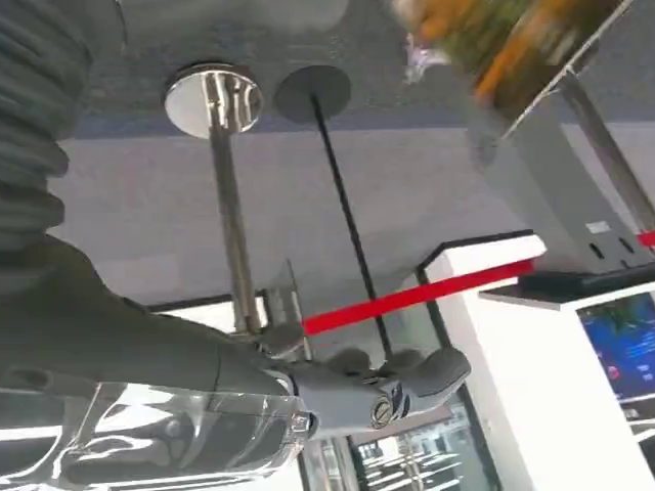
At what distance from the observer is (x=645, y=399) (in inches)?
237.30

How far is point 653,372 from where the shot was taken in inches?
233.81

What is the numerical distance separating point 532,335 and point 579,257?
257.4cm

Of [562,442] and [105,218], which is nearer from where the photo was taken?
[105,218]

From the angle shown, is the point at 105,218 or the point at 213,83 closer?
the point at 213,83

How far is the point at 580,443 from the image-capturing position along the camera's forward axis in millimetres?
2988

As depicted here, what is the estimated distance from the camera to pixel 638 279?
0.96 meters

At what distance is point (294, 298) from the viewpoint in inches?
133.30

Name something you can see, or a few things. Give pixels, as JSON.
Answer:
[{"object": "card", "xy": [512, 42]}]

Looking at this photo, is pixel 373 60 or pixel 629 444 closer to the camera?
pixel 373 60

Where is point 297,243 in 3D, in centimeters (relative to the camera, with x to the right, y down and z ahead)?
(-17.8, -0.9, 273.8)

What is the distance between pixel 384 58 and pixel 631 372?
6.80m

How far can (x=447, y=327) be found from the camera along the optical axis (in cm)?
357.9

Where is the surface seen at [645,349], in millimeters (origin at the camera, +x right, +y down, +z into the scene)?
(4616, 1511, 6028)

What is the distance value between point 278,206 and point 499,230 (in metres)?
2.06

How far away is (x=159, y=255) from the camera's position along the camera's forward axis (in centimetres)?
241.3

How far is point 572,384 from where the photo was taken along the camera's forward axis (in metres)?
3.19

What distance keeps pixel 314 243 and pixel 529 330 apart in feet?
6.06
